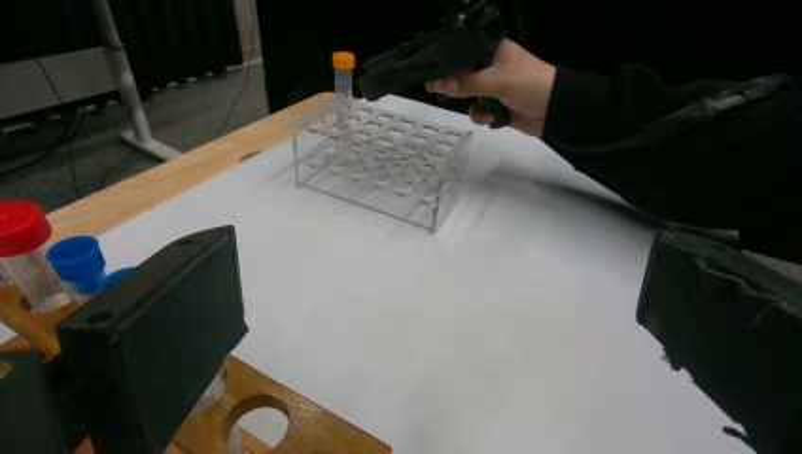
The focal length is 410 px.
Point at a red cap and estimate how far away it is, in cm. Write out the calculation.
Pixel: (25, 229)
Edges: (25, 201), (25, 252)
Span in pixels = 252 - 201 = 51 px
Real span ~ 2.0 cm
Distance from the camera = focal length * real span / span in pixels = 410 * 2.0 / 51 = 16.1 cm
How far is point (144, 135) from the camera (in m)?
1.636
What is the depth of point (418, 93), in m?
1.094
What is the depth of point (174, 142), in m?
1.758
